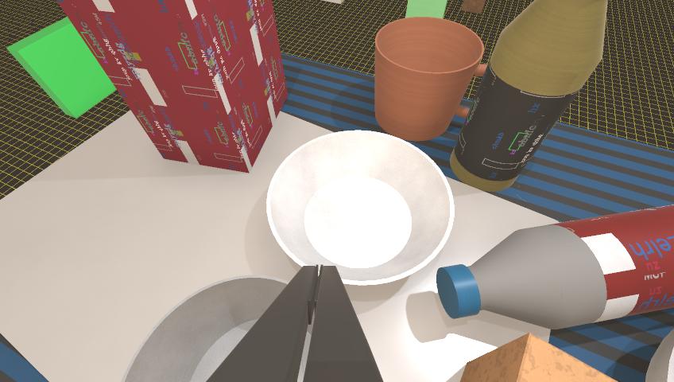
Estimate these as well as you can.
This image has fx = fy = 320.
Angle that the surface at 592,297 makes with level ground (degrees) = 45
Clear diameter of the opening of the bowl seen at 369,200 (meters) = 0.126
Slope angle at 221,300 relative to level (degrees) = 85
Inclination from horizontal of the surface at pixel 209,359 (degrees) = 0
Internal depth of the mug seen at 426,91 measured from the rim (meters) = 0.076
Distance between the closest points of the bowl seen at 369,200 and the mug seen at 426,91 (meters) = 0.039
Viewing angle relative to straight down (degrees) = 36
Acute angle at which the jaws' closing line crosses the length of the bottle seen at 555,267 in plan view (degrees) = 10
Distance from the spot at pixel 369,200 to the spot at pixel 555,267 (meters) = 0.132
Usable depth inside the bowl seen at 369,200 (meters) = 0.031
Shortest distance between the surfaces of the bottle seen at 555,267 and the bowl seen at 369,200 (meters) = 0.007
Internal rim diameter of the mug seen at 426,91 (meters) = 0.089
